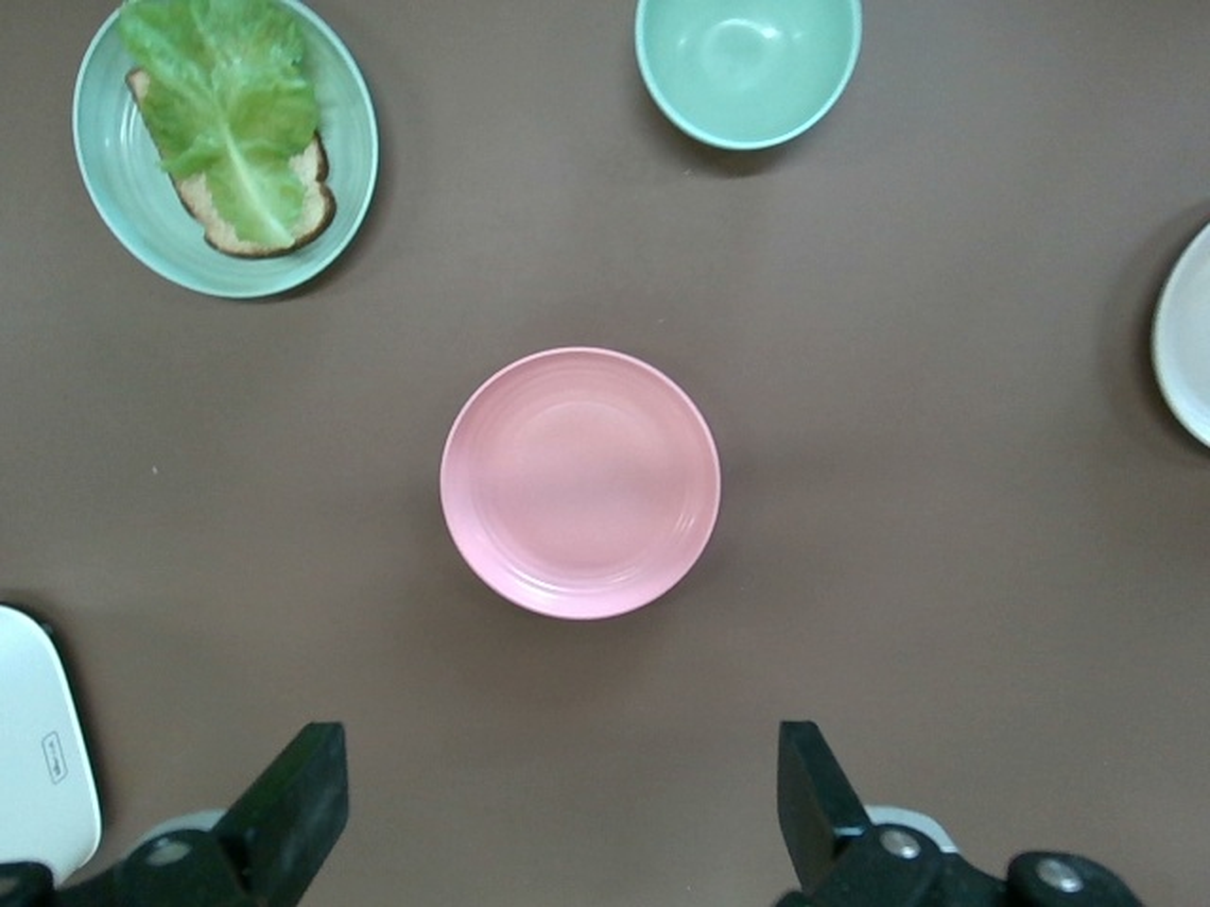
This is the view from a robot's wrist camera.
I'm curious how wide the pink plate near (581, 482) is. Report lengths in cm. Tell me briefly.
19.8 centimetres
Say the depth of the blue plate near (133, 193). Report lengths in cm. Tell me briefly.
Its depth is about 50.5 centimetres.
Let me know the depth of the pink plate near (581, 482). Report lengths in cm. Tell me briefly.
Close to 54.2 centimetres.
